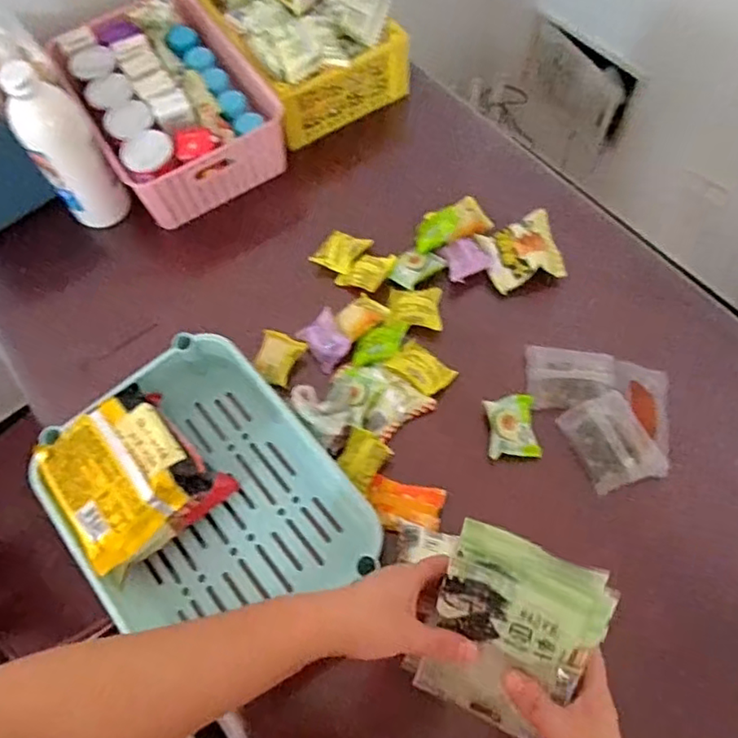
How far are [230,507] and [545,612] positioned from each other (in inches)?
15.51

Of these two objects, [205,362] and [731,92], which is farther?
[731,92]

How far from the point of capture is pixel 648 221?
142.4 centimetres

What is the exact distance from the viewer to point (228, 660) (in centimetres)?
42.5

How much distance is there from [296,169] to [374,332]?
0.36 metres

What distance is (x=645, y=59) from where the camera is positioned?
1.28 metres

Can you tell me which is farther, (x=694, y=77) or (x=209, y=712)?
(x=694, y=77)

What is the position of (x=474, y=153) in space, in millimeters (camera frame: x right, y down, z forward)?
(162, -330, 927)

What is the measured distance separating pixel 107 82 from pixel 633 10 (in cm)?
105.4

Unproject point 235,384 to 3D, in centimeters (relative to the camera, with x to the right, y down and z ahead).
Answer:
(-16.8, 1.9, 75.7)

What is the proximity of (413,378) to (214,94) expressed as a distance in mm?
502

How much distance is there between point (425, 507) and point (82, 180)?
615 mm

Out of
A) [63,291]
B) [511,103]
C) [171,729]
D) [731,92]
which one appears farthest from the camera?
[511,103]

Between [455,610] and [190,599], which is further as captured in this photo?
[190,599]

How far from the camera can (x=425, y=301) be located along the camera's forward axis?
0.77 meters

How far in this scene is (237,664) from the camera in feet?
1.40

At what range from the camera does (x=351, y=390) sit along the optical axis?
2.266 ft

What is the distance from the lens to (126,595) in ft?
2.11

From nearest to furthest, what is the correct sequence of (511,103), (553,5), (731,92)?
(731,92) → (553,5) → (511,103)

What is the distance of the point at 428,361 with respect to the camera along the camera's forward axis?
73.7 centimetres

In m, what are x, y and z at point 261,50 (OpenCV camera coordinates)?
(-0.151, -0.449, 0.855)

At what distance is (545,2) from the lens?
4.438 ft

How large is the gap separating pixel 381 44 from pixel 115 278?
0.52 m
